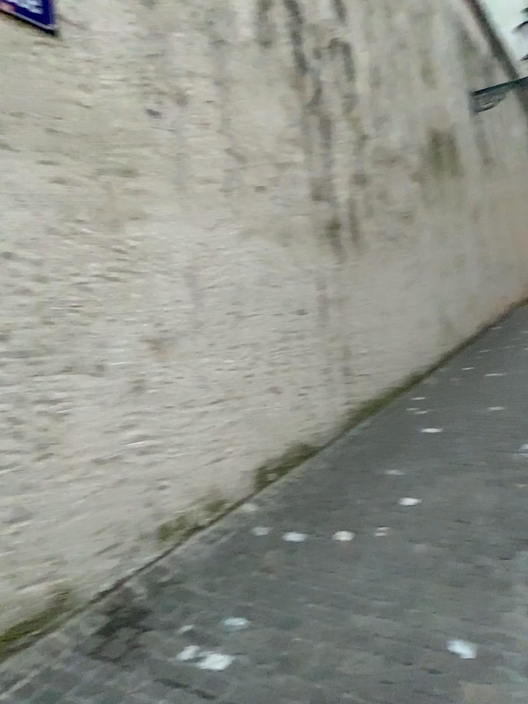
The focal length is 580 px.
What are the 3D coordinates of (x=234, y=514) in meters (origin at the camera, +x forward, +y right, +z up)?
(3.26, -0.16, -0.95)

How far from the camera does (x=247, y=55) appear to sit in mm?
3760

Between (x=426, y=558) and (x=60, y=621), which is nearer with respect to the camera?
(x=60, y=621)

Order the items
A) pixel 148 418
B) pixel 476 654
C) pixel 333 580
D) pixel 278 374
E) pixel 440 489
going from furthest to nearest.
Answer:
1. pixel 278 374
2. pixel 440 489
3. pixel 148 418
4. pixel 333 580
5. pixel 476 654

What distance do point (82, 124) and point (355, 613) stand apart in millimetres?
2382

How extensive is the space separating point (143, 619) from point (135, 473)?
2.05 feet

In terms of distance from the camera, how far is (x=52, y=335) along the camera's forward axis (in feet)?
7.88

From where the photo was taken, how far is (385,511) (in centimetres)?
320

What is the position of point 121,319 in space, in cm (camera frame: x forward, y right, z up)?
(272, -66, 12)

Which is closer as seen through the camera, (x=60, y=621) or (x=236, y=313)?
(x=60, y=621)

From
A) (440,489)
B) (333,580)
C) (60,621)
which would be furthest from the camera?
(440,489)

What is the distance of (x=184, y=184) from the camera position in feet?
10.4

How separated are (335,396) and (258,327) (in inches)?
42.4

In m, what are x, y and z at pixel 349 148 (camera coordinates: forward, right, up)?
(4.87, 0.72, 1.63)

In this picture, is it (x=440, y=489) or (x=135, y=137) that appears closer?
(x=135, y=137)

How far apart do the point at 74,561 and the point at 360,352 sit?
300 centimetres

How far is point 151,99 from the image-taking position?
300 cm

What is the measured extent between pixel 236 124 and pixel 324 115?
1.21 m

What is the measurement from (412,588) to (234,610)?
751 mm

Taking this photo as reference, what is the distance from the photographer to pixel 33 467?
2.27 metres

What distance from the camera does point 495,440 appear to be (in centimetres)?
412

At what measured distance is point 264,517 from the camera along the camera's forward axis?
3.21 meters

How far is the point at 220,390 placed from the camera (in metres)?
3.27
